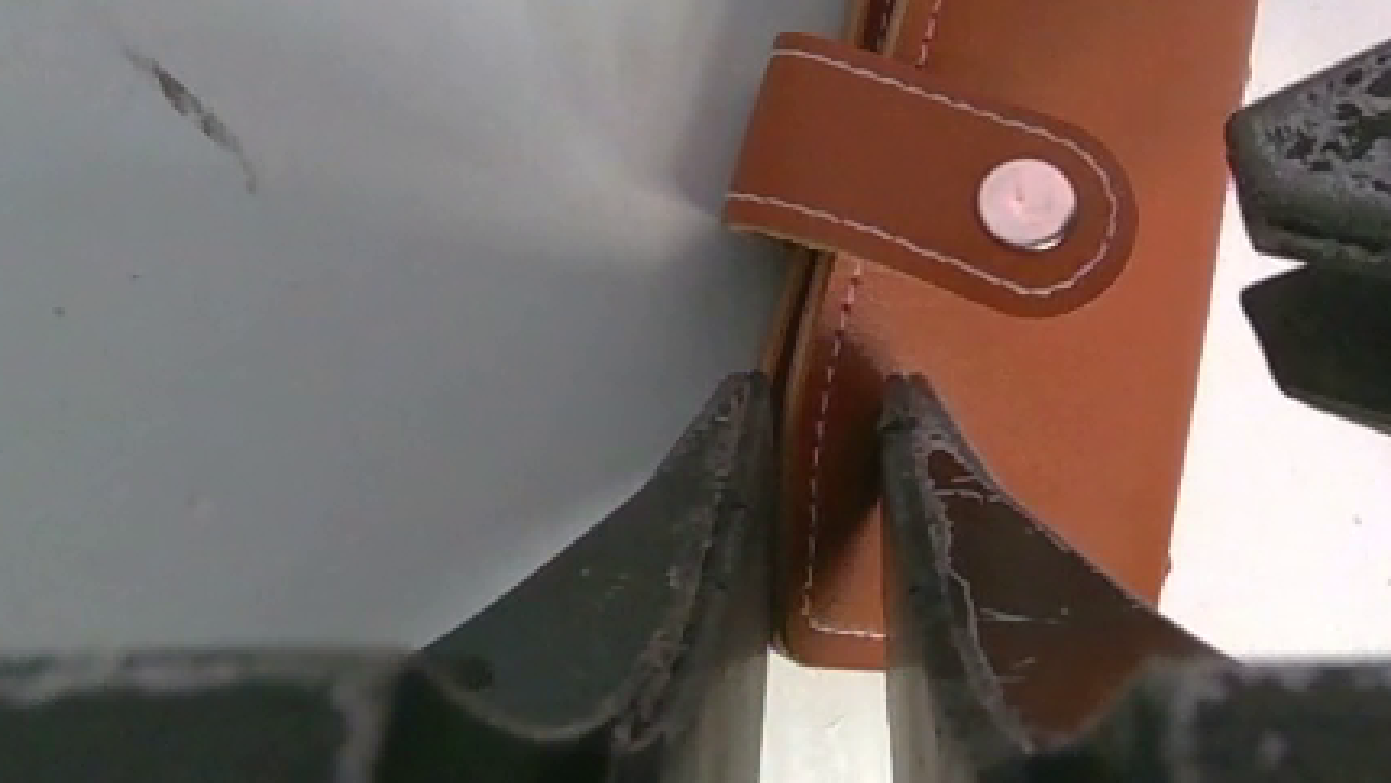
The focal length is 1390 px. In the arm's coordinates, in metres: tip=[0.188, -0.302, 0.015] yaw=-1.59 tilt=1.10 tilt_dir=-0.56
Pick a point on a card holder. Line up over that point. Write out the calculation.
Card holder: at (978, 160)
Going straight down, the gripper lands at: (823, 410)
Gap right in the picture ≈ 0.005 m
Gap up in the picture ≈ 0.026 m
Picture right, in the arm's axes = (cos(yaw), sin(yaw)) = (cos(-1.59), sin(-1.59)) = (-0.019, -1.000)
Picture up, in the arm's axes = (-sin(yaw), cos(yaw)) = (1.000, -0.019)
Move = gap right × picture right + gap up × picture up = 0.005 × (-0.019, -1.000) + 0.026 × (1.000, -0.019) = (0.026, -0.005) m
Goal = tip + move = (0.188, -0.302) + (0.026, -0.005) = (0.214, -0.307) m
Length of the move = √(0.026² + (-0.005)²) = 0.026 m
Lined up before the move (within 0.02 m)? 0.026 ≥ 0.02, so no
